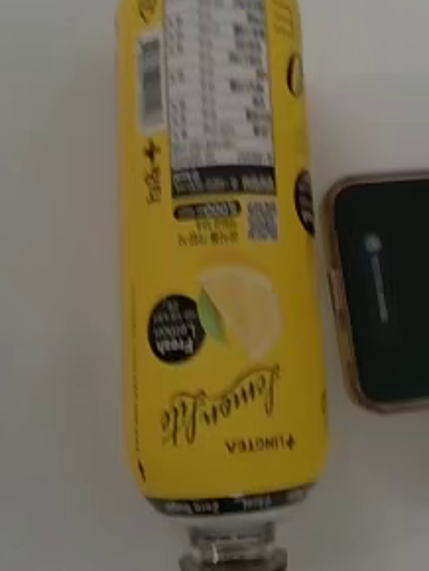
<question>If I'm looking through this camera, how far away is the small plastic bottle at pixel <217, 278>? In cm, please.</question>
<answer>Looking through the camera, the small plastic bottle at pixel <217, 278> is about 22.2 centimeters away.</answer>
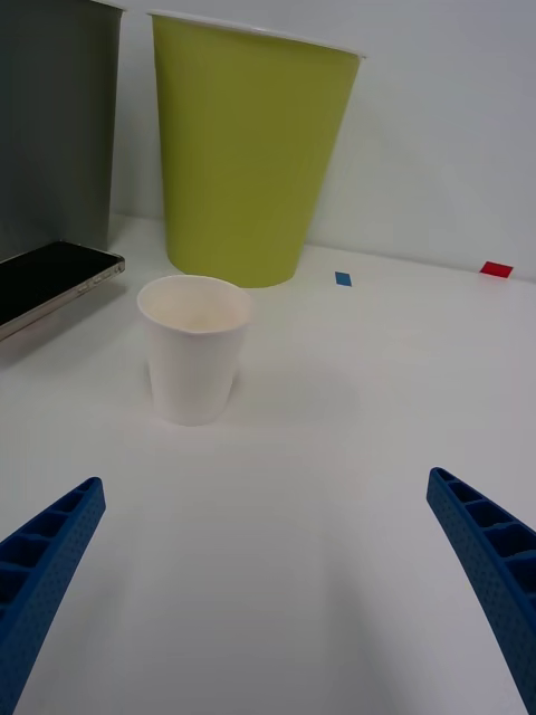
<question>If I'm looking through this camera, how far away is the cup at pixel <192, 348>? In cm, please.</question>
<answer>Looking through the camera, the cup at pixel <192, 348> is about 25.1 centimeters away.</answer>
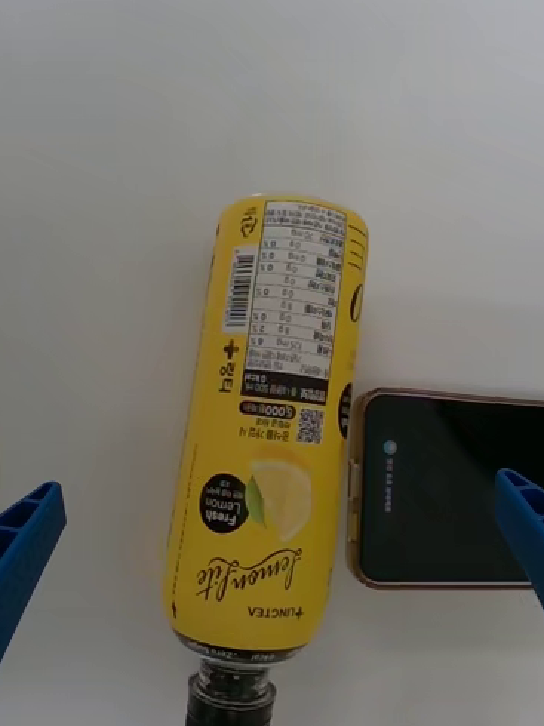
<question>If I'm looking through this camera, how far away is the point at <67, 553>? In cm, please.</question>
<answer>Looking through the camera, the point at <67, 553> is about 24.5 centimeters away.</answer>
